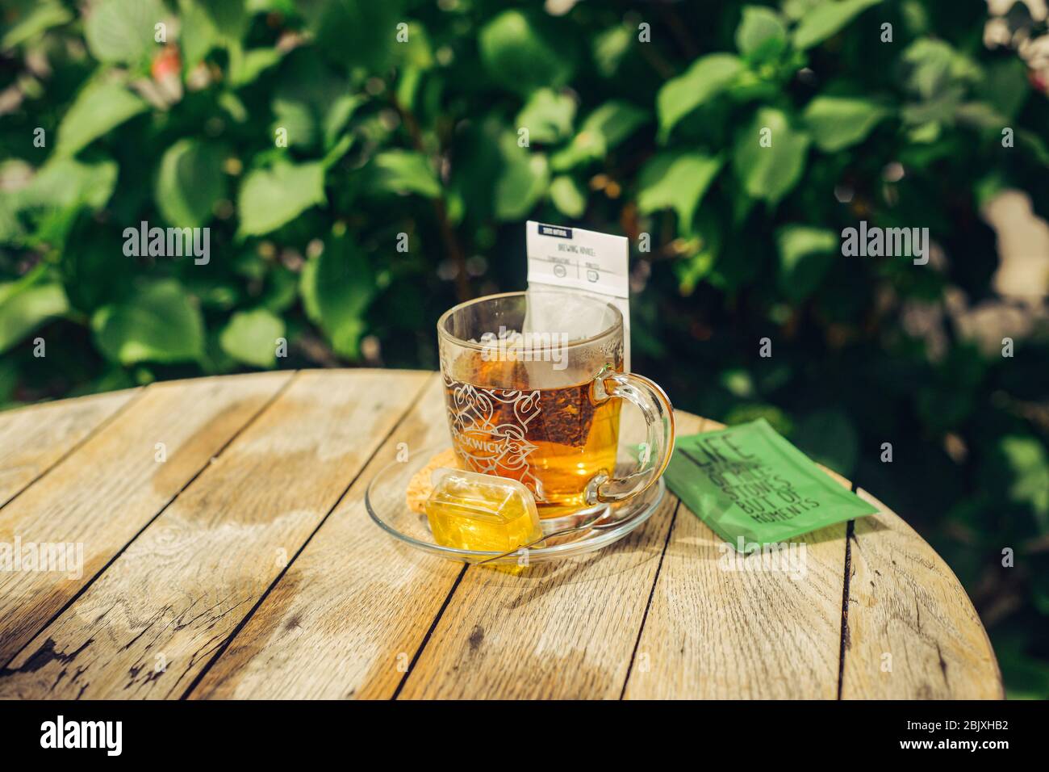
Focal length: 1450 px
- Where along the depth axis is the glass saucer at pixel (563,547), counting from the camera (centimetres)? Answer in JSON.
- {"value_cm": 63.2}
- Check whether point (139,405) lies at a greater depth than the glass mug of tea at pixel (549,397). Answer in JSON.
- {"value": true}
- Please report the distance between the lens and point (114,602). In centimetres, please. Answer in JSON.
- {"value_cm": 62.6}
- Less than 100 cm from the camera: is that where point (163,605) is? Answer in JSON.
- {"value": true}
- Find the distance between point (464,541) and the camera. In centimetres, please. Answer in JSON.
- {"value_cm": 63.5}
